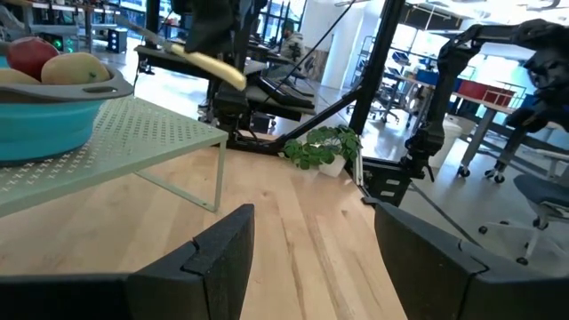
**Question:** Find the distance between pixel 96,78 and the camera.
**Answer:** 29.3 centimetres

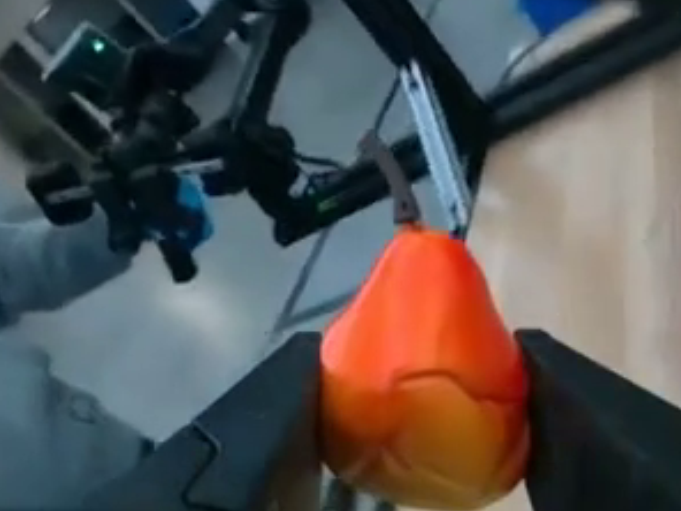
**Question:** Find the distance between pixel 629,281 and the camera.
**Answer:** 43.8 centimetres

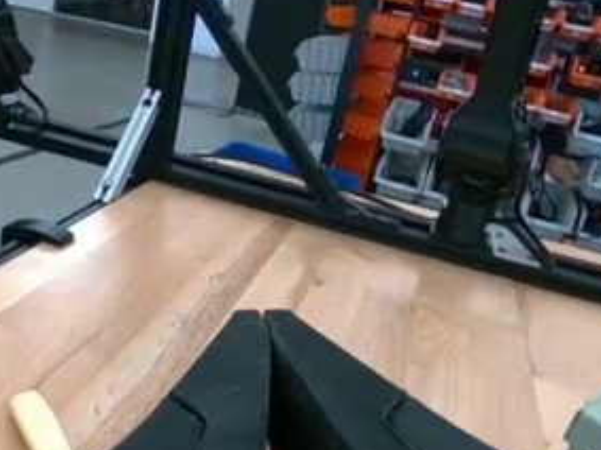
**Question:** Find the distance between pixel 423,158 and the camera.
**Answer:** 241.2 centimetres

